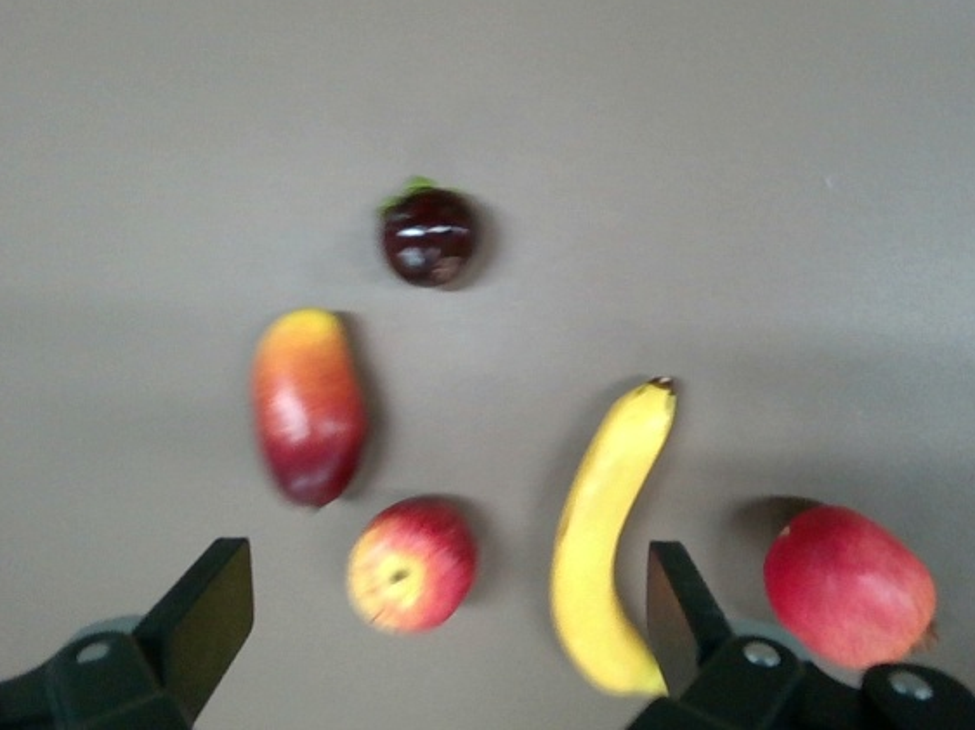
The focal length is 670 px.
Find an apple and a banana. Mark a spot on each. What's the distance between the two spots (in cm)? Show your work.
Apple: at (412, 562), depth ≈ 37.2 cm
Banana: at (613, 540), depth ≈ 37.9 cm
Difference across the image ≈ 11.3 cm
Depth difference = 37.9 - 37.2 = 0.7 cm
Straight-line distance = sqrt(difference across the image^2 + depth difference^2) = sqrt(11.3^2 + 0.7^2) = 11.3 cm
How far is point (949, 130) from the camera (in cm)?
37.5
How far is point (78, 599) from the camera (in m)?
0.48
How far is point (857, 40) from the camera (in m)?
0.38
